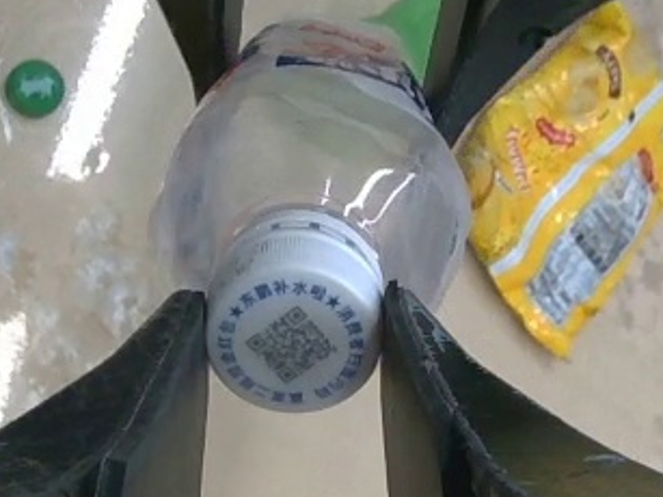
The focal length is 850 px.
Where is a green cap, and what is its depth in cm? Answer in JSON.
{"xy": [33, 85], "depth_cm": 44.9}
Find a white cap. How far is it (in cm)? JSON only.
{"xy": [296, 288], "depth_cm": 13.8}
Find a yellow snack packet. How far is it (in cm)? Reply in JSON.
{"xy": [575, 158], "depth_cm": 62.1}
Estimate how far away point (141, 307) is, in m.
0.476
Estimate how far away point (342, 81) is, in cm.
17.9
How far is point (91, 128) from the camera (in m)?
0.474
